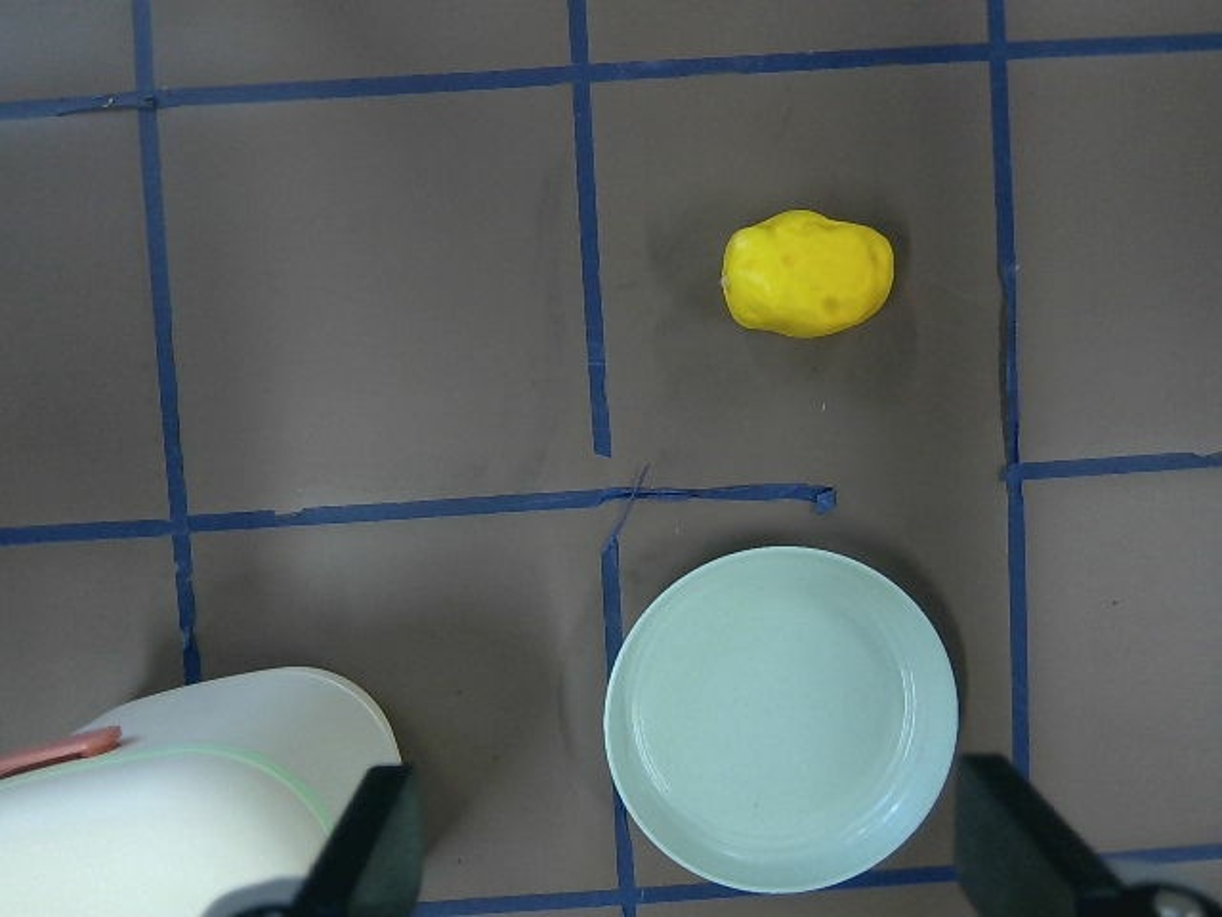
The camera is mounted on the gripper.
> I need the width of the potato near x=806, y=272.
The width across the potato near x=806, y=272 works out to 9.1 centimetres.
> From the camera, how far is the potato near x=806, y=272?
The z-distance from the camera to the potato near x=806, y=272 is 45.1 centimetres.
